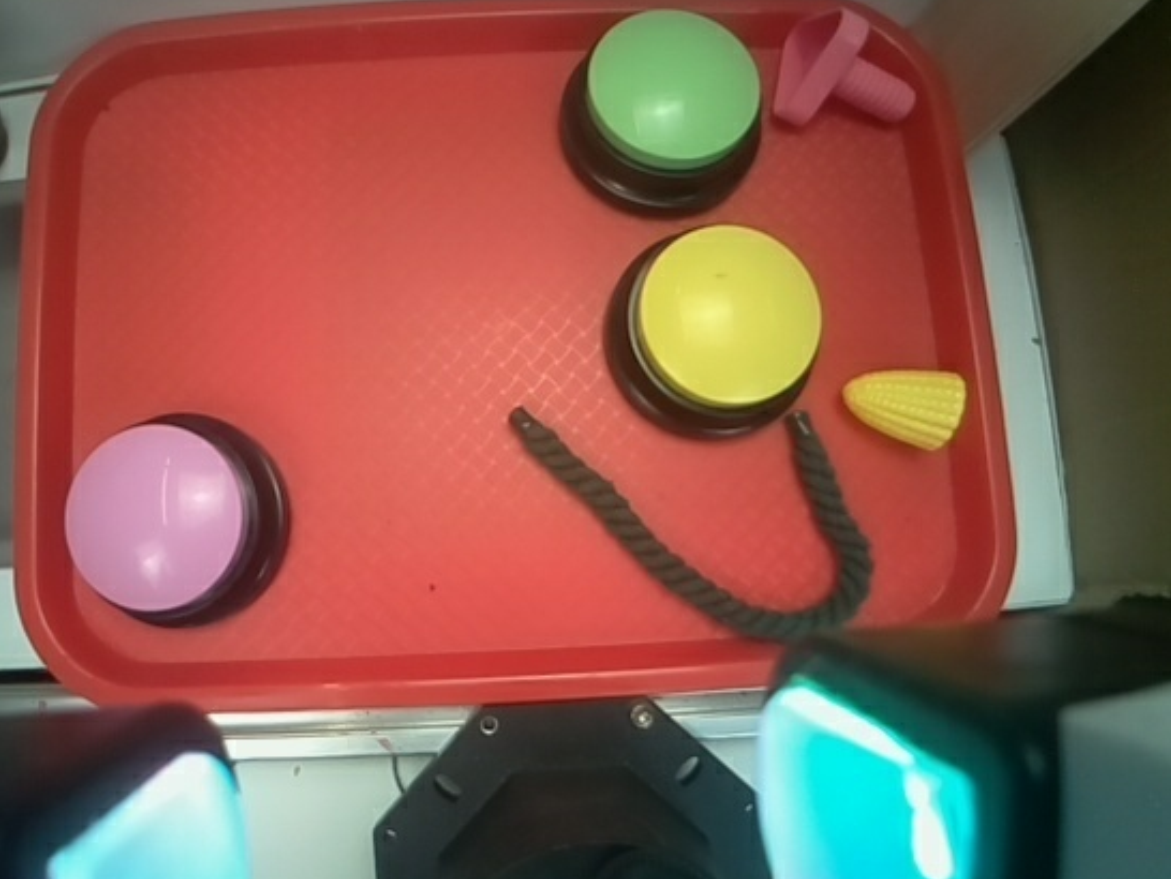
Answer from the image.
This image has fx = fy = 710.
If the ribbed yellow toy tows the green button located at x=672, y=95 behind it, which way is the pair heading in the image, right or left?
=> right
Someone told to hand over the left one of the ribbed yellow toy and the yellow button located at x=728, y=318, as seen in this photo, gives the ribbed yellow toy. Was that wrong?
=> yes
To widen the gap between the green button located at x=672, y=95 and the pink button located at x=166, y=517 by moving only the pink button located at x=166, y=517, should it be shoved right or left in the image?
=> left
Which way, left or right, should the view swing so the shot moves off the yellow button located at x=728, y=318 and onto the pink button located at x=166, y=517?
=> left
